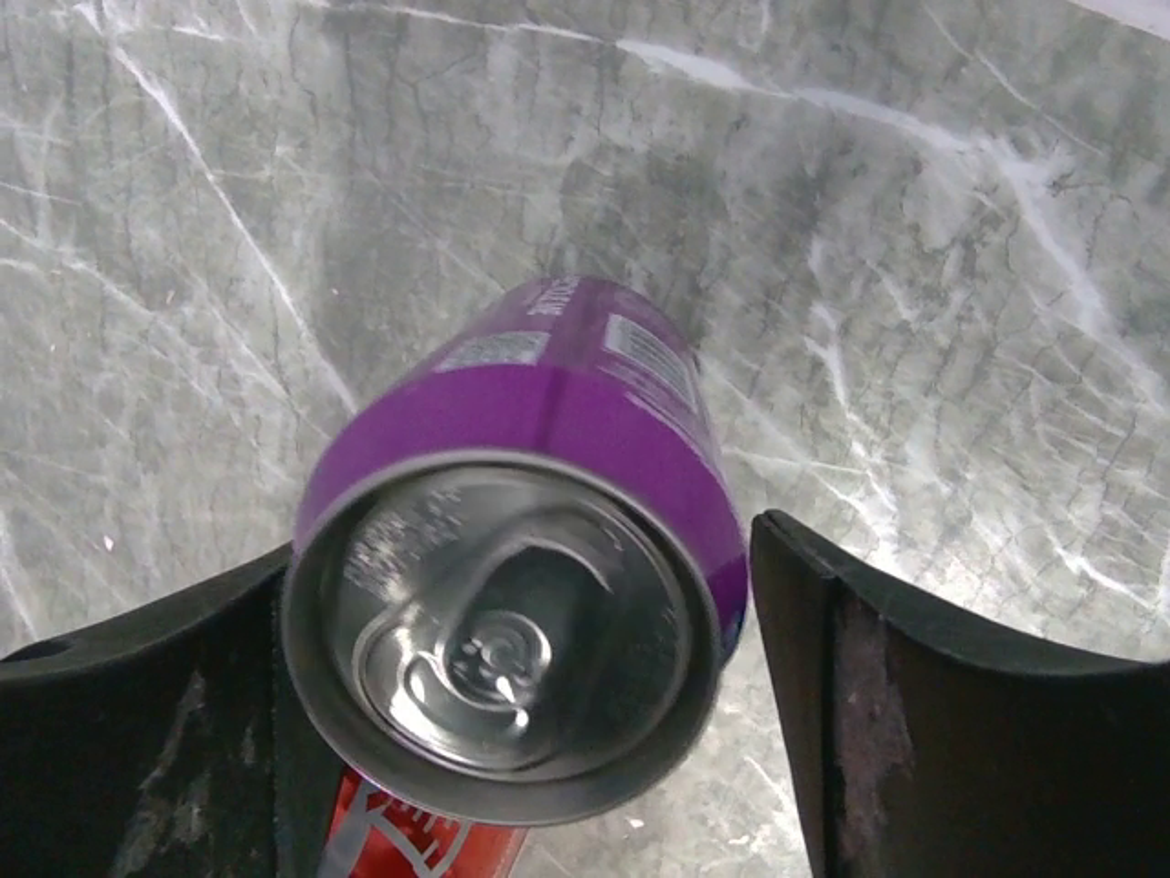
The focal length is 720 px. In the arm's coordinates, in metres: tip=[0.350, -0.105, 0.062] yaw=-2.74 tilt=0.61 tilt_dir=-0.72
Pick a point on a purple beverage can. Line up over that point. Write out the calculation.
Purple beverage can: at (514, 608)
Spot straight below the gripper: (583, 515)
Gap right in the image ≈ 0.009 m, after correcting for the viewing angle (in raw pixels, the point is left of the landing spot)
Gap up in the image ≈ 0.014 m, after correcting for the viewing angle (in raw pixels, the point is below the landing spot)
Image right, in the arm's axes = (cos(yaw), sin(yaw)) = (cos(-2.74), sin(-2.74)) = (-0.920, -0.391)
Image up, in the arm's axes = (-sin(yaw), cos(yaw)) = (0.391, -0.920)
Move = gap right × image right + gap up × image up = 0.009 × (-0.920, -0.391) + 0.014 × (0.391, -0.920) = (-0.003, -0.016) m
New position = tip + move = (0.350, -0.105) + (-0.003, -0.016) = (0.347, -0.121) m
Length of the move = √((-0.003)² + (-0.016)²) = 0.016 m
Lined up to begin with (within 0.02 m)? 0.016 < 0.02, so yes
